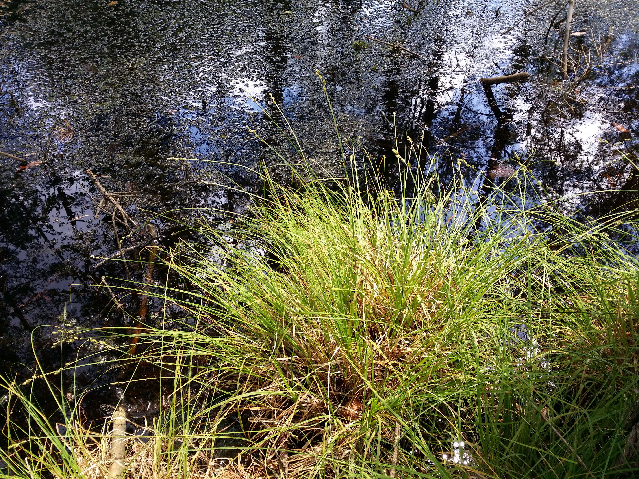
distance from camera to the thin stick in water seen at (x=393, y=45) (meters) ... 2.65
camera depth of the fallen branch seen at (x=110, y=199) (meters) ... 1.69
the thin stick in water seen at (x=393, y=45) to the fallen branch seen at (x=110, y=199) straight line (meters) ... 1.62
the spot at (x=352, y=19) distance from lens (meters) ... 2.89
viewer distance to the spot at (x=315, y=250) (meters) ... 1.47
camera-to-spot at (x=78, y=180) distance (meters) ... 1.94
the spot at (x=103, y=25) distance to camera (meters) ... 2.74
